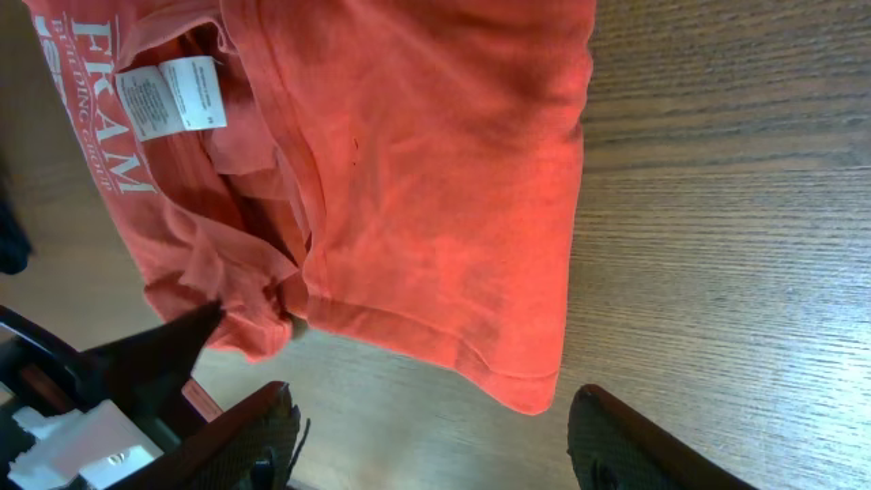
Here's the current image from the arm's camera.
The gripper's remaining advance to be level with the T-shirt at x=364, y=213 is 0.126 meters.
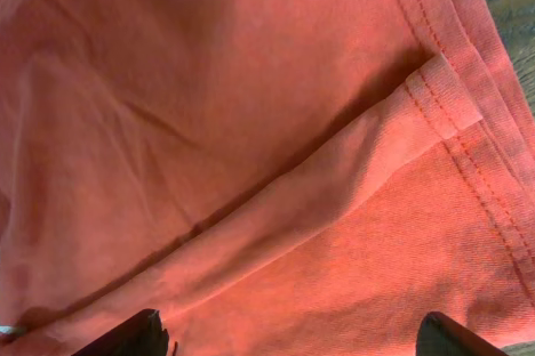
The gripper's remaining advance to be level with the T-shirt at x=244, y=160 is 0.094 meters.
